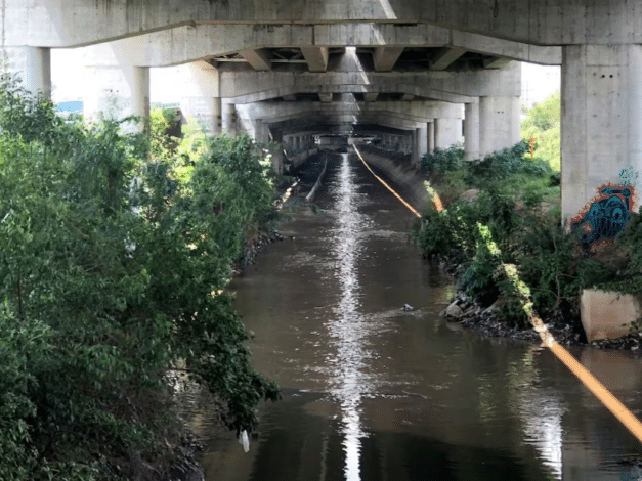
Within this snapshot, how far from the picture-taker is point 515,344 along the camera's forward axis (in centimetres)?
2210

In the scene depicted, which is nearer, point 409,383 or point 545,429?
point 545,429

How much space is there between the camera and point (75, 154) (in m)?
15.9

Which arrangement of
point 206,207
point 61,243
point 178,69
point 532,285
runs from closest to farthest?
point 61,243 → point 532,285 → point 206,207 → point 178,69

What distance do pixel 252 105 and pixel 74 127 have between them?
50.1 metres

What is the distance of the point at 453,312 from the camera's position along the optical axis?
2492 centimetres

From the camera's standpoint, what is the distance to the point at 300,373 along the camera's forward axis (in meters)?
19.6

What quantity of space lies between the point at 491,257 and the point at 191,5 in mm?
8237

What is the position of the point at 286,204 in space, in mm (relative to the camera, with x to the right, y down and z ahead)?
(-1682, -1756, 57805)

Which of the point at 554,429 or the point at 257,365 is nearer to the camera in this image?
the point at 554,429

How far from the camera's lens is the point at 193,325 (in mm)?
12806

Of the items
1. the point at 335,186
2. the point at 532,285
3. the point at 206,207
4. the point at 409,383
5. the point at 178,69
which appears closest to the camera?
the point at 409,383

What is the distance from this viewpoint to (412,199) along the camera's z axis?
211 feet

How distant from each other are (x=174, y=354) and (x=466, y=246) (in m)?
18.5

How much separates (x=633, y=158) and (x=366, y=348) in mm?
8071

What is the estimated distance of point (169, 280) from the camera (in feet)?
41.6

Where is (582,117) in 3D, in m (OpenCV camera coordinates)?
(5.61, -2.65, 25.76)

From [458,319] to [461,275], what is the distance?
4.19 metres

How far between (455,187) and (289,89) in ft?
35.7

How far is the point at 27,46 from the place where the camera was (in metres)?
23.6

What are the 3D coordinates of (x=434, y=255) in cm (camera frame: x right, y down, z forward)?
(332, 43, 3498)

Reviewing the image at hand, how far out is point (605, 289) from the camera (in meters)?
22.0

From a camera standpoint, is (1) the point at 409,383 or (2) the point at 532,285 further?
(2) the point at 532,285
